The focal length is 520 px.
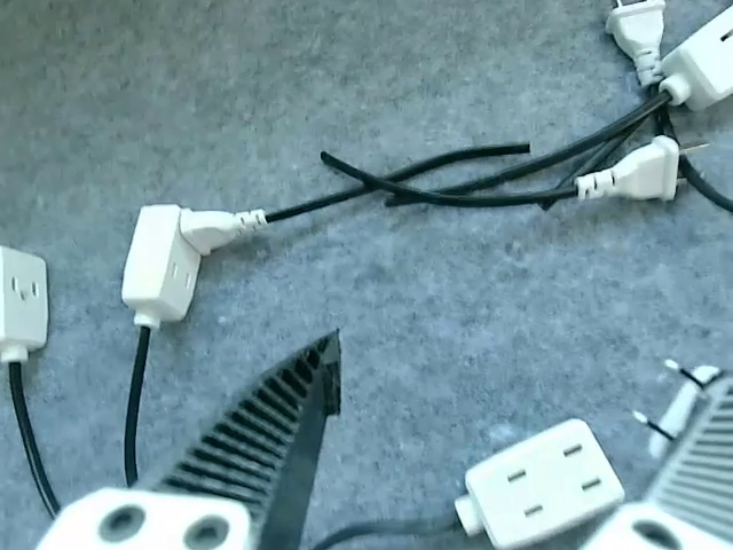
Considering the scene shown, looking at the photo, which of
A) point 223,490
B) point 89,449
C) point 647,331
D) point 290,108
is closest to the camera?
point 223,490

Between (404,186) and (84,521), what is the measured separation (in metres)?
0.191

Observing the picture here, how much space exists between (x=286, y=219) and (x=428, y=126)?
8.4 centimetres

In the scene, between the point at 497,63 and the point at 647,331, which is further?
the point at 497,63

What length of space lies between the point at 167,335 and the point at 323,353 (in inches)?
6.17

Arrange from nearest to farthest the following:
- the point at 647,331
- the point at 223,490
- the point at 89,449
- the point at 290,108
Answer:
the point at 223,490
the point at 647,331
the point at 89,449
the point at 290,108

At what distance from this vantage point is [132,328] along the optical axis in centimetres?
25.8

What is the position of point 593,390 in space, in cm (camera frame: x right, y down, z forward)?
(8.9, 4.5, 20.3)

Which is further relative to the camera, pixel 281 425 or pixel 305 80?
pixel 305 80

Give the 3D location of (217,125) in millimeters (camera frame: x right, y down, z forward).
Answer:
(-82, -82, 284)

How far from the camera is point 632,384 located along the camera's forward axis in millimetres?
200

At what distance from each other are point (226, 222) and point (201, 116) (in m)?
0.083

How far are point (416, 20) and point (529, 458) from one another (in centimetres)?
22.3

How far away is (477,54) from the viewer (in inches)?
10.26

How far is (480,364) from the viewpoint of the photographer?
0.707ft

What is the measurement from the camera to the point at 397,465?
211 millimetres

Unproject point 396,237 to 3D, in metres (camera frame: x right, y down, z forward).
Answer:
(0.014, -0.018, 0.241)

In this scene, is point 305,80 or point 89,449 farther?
point 305,80

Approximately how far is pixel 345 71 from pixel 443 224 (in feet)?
0.341

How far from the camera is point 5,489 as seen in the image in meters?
0.248

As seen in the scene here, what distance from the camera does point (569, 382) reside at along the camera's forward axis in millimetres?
206

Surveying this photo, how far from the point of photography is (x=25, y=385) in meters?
0.262

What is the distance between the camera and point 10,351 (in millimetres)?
249
